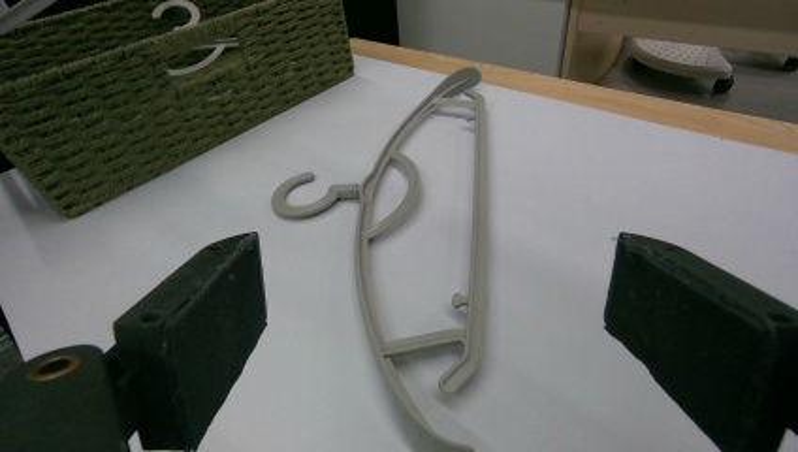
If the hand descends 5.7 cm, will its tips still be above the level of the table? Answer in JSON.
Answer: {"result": true}
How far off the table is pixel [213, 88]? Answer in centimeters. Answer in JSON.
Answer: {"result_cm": 5.9}
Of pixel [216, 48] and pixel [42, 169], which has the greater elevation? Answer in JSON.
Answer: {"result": "pixel [216, 48]"}
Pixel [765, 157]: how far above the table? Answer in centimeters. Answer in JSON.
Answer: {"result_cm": 0.0}
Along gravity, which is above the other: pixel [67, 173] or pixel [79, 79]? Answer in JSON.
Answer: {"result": "pixel [79, 79]"}
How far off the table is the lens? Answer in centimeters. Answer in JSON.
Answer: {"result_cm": 21.9}
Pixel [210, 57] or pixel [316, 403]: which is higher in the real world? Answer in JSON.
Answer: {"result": "pixel [210, 57]"}
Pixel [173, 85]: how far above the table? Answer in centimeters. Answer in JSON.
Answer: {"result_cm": 7.7}
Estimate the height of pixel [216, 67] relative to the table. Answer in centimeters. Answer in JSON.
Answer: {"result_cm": 7.7}
